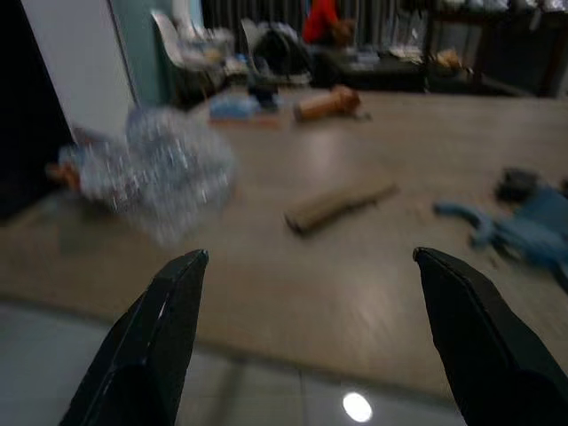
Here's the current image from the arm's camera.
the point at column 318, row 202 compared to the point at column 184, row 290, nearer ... point at column 184, row 290
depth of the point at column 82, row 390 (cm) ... 6.2
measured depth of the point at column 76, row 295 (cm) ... 26.6
